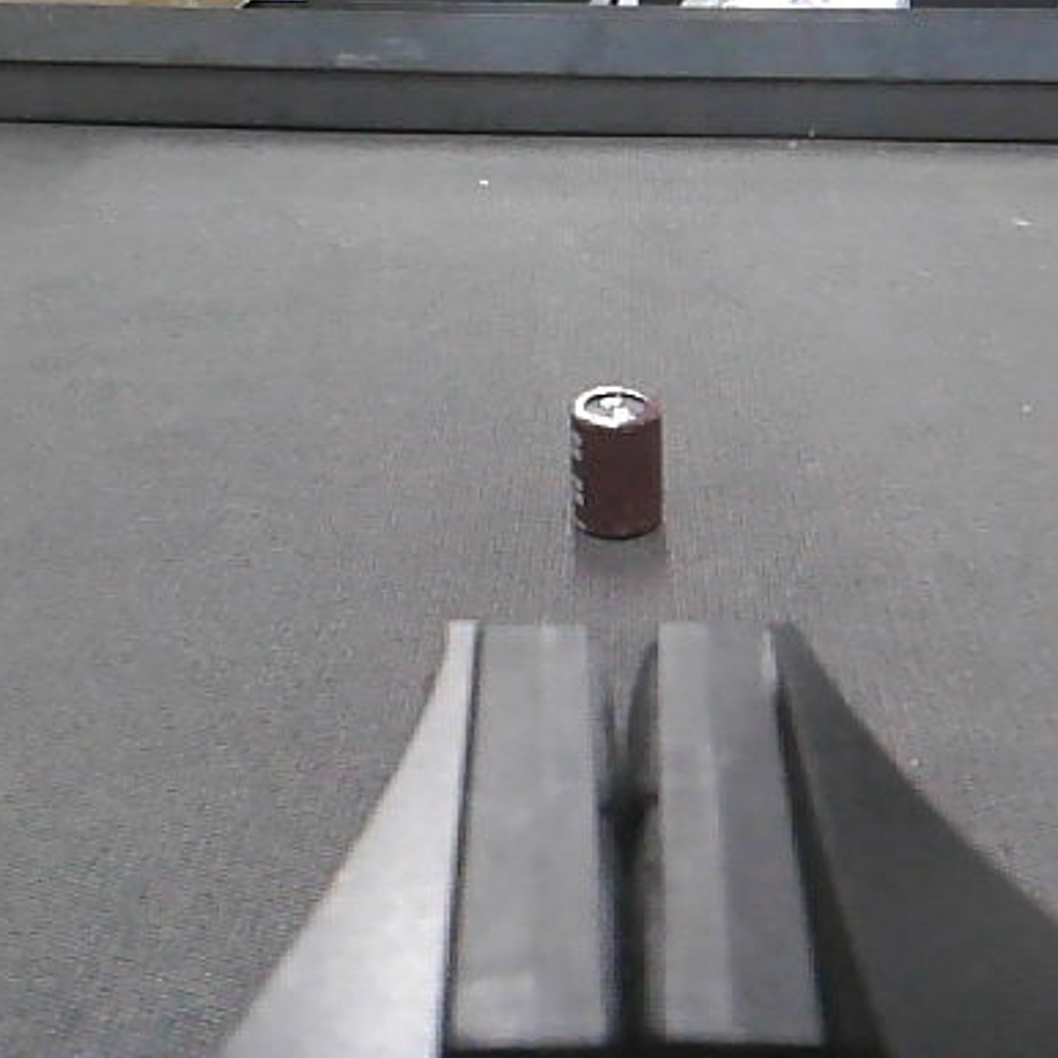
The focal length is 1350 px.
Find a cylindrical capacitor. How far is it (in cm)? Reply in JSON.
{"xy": [618, 461], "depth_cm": 41.9}
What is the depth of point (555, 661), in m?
0.102
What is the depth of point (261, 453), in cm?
48.5
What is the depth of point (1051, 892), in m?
0.306
